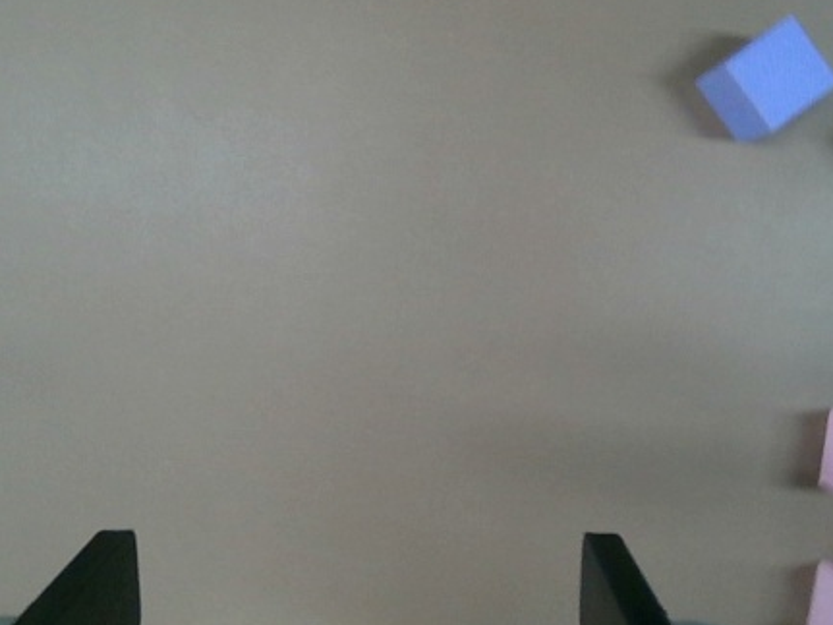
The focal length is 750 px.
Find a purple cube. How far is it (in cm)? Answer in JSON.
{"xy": [775, 76], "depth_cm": 54.1}
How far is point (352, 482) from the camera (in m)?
0.626
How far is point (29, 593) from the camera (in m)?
0.637
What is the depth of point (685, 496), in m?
0.622
